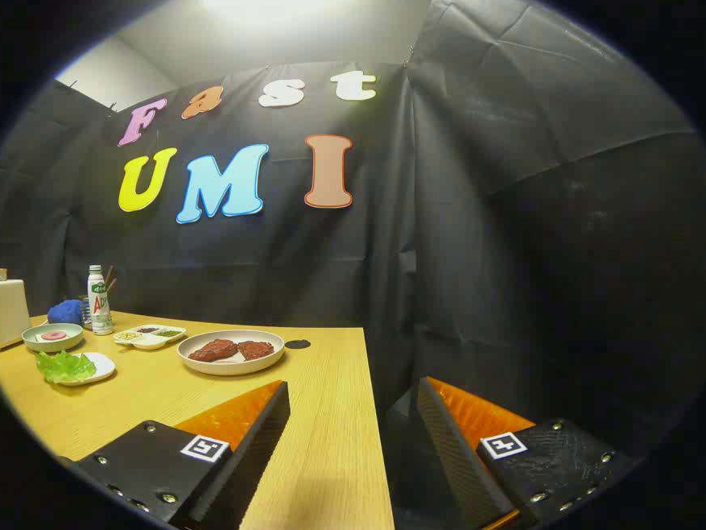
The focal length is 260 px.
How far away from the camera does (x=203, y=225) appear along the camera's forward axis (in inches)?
28.85

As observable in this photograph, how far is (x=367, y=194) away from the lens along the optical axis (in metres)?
0.731

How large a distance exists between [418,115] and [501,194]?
1.064ft

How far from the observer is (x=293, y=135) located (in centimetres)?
74.9

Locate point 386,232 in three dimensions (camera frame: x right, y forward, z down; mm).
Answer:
(88, 702, -101)

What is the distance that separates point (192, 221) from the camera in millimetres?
730

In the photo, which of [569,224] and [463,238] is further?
[463,238]

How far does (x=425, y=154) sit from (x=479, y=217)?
0.734ft

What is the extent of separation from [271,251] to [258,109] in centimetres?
61.0

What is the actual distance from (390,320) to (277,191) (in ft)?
1.795

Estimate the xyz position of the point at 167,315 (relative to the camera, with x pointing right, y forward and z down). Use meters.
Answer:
(-0.626, 0.714, 0.183)

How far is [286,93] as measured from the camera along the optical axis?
29.40 inches

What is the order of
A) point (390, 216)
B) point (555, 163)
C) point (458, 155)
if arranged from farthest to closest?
point (390, 216)
point (458, 155)
point (555, 163)

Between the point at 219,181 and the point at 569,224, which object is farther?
the point at 219,181

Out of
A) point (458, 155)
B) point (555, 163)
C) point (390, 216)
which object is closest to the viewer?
point (555, 163)

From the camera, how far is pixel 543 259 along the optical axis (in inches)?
17.82

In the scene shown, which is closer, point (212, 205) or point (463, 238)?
point (463, 238)

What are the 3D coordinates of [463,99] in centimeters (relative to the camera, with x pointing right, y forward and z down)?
(26.2, 47.3, -46.6)

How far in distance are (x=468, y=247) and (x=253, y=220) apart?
0.602m

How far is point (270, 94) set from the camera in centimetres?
74.7

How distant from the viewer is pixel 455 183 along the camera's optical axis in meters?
0.560

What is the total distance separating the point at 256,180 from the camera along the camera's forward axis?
2.450 ft

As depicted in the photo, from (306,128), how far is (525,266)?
780mm
